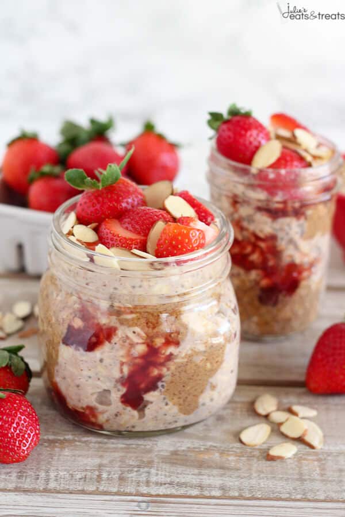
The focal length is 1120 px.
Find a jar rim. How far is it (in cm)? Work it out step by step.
Position in the image: (156, 262)
Edges: (52, 243), (230, 247)
Span in pixels = √((230 − 52)² + (247 − 243)²) = 178 px
Real span ≈ 8.4 cm
Distance = focal length × real span ÷ span in pixels = 1120 × 8.4 ÷ 178 = 52.9 cm
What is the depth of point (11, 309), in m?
0.66
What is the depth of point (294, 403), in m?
0.59
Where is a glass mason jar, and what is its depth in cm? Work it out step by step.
Position in the image: (139, 335)
Edges: (41, 315), (237, 354)
Span in pixels = √((237 − 41)² + (354 − 315)²) = 200 px
Real span ≈ 9.5 cm
Distance = focal length × real span ÷ span in pixels = 1120 × 9.5 ÷ 200 = 53.2 cm
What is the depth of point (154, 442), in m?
0.55
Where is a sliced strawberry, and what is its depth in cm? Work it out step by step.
Position in the image: (143, 219)
Edges: (121, 223), (169, 215)
Span in pixels = √((169 − 121)² + (223 − 215)²) = 49 px
Real span ≈ 2.4 cm
Distance = focal length × real span ÷ span in pixels = 1120 × 2.4 ÷ 49 = 54.9 cm
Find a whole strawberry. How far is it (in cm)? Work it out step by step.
Position in the image: (104, 193)
Edges: (80, 196), (140, 189)
Span in pixels = √((140 − 80)² + (196 − 189)²) = 60 px
Real span ≈ 2.9 cm
Distance = focal length × real span ÷ span in pixels = 1120 × 2.9 ÷ 60 = 54.1 cm
